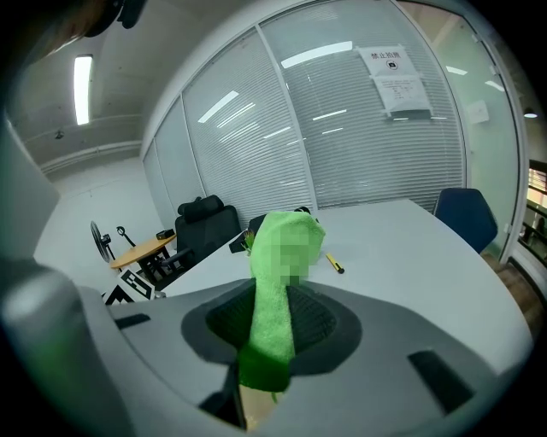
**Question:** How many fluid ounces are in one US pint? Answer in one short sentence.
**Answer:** There are 16 fluid ounces in one US pint.

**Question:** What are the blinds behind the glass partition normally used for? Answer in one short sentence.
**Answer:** They are used to block light and give privacy.

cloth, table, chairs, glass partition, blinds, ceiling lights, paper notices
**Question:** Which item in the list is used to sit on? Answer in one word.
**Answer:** Chairs

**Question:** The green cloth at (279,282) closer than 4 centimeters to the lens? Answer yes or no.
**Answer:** no

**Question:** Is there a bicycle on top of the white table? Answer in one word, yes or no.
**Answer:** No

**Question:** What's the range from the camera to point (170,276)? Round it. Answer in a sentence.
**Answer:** The estimated depth of point (170,276) from the camera is 94 centimeters.

